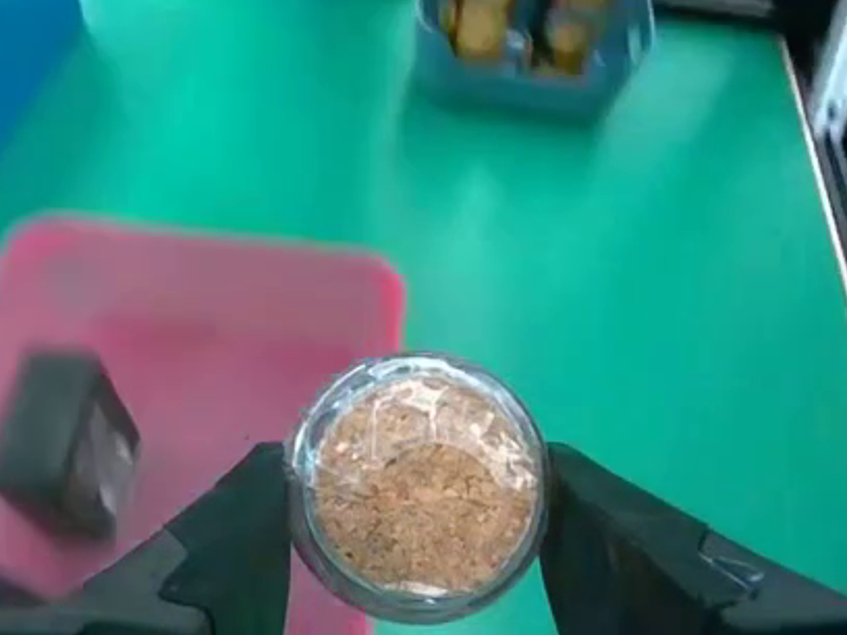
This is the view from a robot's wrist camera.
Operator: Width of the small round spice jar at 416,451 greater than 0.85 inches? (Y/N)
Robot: Y.
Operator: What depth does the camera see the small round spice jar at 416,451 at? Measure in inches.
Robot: 4
